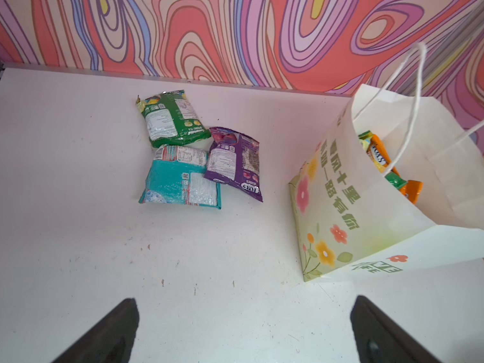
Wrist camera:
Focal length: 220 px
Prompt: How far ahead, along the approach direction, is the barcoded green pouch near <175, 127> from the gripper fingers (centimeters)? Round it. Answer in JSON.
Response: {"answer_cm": 42}

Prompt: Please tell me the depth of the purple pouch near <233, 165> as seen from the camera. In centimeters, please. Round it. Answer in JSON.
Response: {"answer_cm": 44}

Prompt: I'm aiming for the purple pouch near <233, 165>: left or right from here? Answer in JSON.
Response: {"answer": "left"}

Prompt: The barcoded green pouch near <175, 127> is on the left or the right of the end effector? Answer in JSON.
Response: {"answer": "left"}

